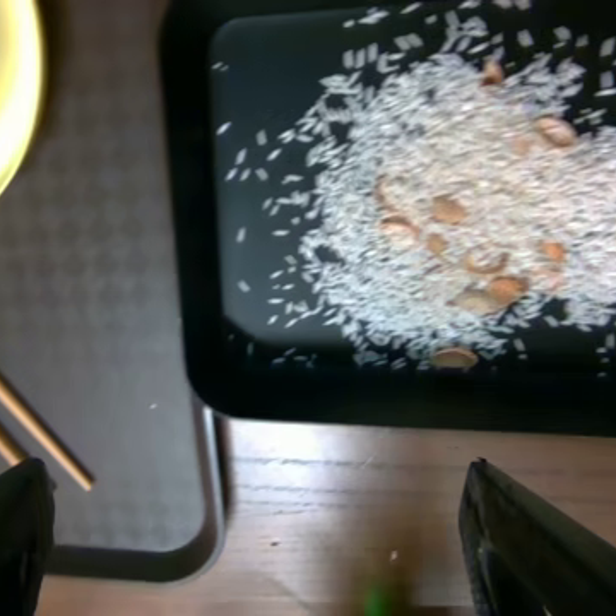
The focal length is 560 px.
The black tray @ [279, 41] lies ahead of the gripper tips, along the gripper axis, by 19.6 centimeters.
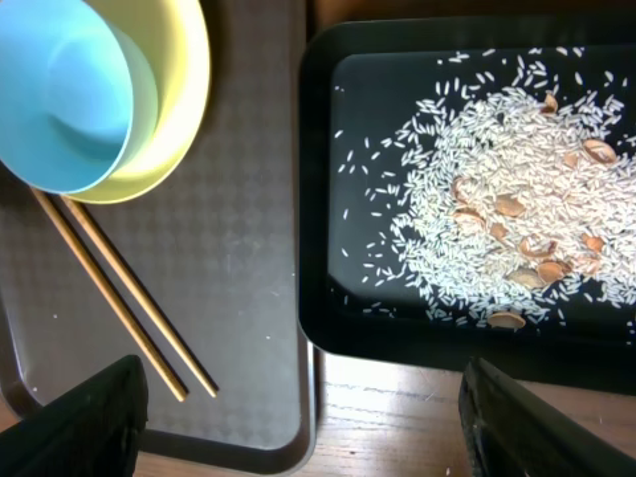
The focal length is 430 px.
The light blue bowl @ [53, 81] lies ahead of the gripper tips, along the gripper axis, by 25.1 centimeters.
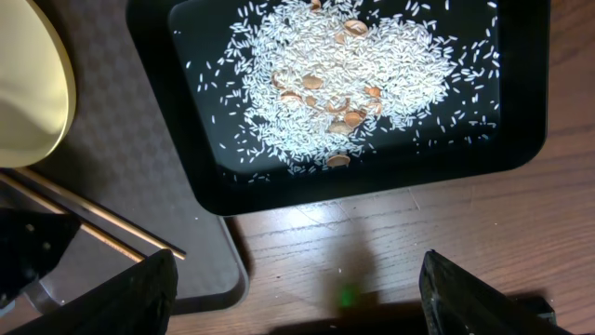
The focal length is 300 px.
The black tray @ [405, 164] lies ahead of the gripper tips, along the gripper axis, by 16.7 centimeters.
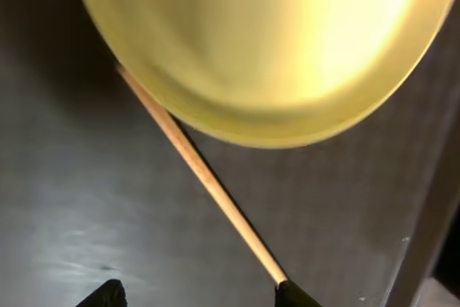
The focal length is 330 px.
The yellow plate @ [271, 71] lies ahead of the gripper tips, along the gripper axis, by 11.5 centimeters.
